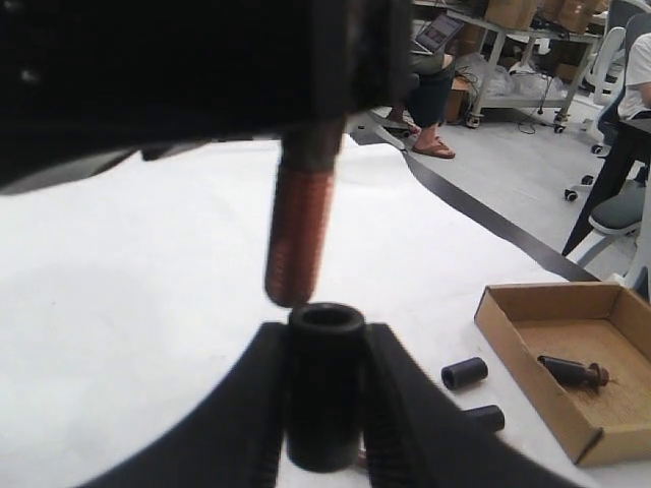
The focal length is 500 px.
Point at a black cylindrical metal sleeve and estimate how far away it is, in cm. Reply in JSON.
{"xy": [327, 330], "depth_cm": 10.3}
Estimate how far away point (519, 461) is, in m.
0.066
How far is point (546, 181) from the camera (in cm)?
286.7
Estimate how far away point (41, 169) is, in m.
0.085
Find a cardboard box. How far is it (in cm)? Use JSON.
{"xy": [584, 322], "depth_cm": 49.4}
